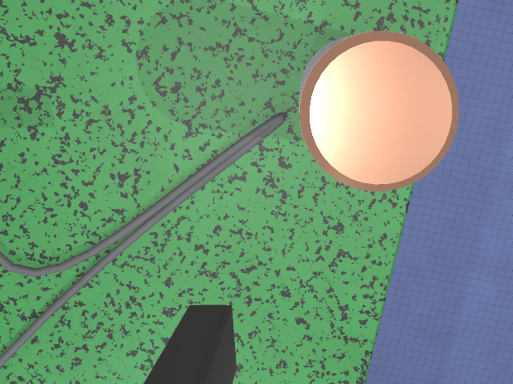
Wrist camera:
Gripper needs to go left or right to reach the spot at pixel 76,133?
Left.
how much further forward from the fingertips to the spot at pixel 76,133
Approx. 22.9 centimetres.
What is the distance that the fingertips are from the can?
Approx. 12.3 centimetres.
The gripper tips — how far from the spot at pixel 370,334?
Approx. 27.0 centimetres.
